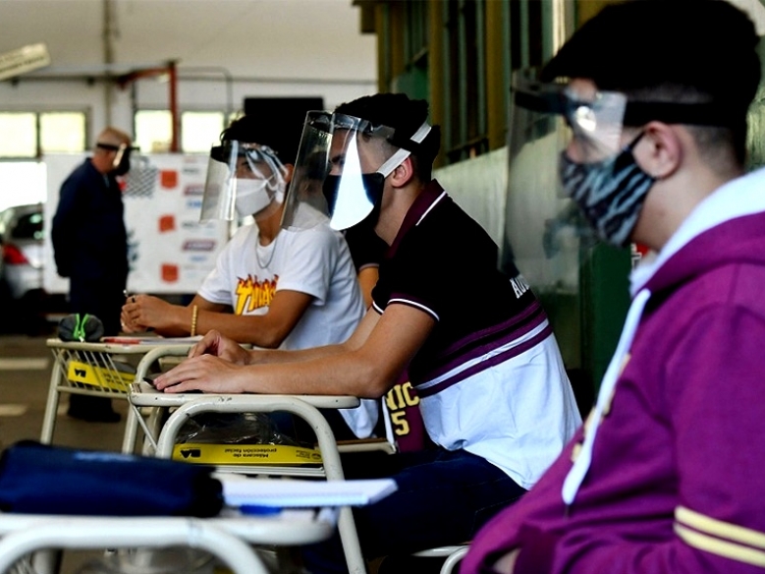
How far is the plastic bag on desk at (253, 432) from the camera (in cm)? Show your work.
Edges: (175, 441), (313, 446)
Physical size ~ 37.2 cm
Size in pixels = sqrt((313 - 175)**2 + (446 - 441)**2) = 138 px
Focal length ~ 1230 px
Depth = focal length * physical size / size in pixels = 1230 * 37.2 / 138 = 331.6 cm
